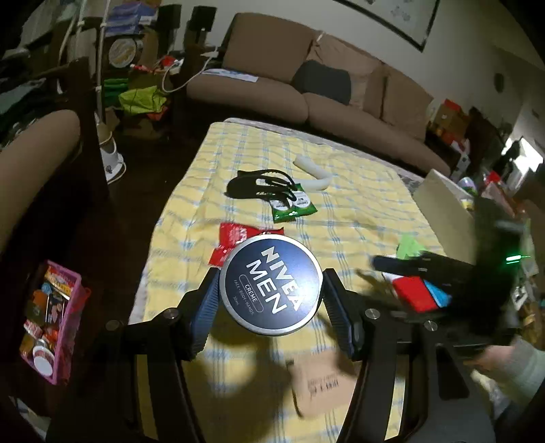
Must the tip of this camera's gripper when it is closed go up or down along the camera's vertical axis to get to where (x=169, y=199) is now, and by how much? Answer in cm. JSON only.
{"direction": "up", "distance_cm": 5.8}

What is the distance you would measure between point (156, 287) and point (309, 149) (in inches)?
16.01

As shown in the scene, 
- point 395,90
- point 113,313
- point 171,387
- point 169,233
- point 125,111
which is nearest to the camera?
point 171,387

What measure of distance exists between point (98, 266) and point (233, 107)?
0.864 metres

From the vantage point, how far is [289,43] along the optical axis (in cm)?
105.8

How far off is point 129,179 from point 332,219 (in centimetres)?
90.1

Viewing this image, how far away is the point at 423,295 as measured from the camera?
24.1 cm

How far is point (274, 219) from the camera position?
26.5 centimetres

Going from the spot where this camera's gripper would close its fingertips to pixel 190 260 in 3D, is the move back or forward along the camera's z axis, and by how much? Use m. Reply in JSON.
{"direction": "forward", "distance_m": 0.057}

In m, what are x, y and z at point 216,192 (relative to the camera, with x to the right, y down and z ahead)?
(-0.070, -0.036, 0.261)

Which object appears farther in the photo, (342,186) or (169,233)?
(342,186)

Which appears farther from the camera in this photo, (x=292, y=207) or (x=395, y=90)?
(x=395, y=90)

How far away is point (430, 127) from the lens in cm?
155.4

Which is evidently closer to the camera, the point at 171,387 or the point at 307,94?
the point at 171,387

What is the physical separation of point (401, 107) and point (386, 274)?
66.43 inches

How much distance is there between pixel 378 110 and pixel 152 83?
158.8cm

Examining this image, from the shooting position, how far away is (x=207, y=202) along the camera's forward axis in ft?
0.796

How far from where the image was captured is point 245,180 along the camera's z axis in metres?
0.264

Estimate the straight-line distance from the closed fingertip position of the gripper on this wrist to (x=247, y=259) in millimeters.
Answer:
29

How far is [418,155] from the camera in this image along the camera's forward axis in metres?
1.091

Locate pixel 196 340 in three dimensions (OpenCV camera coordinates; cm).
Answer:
(-2.8, 4.6, 6.7)

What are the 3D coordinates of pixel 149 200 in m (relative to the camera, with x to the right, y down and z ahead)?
(-0.486, -0.077, 0.739)

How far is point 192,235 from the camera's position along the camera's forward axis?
0.212m

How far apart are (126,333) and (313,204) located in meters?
0.275

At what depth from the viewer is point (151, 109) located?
0.901 meters

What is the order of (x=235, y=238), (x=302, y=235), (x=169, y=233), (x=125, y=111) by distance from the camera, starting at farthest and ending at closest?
(x=125, y=111) > (x=302, y=235) > (x=235, y=238) > (x=169, y=233)

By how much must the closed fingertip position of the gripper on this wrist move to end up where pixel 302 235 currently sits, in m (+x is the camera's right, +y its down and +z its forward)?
(0.040, -0.015, 0.131)
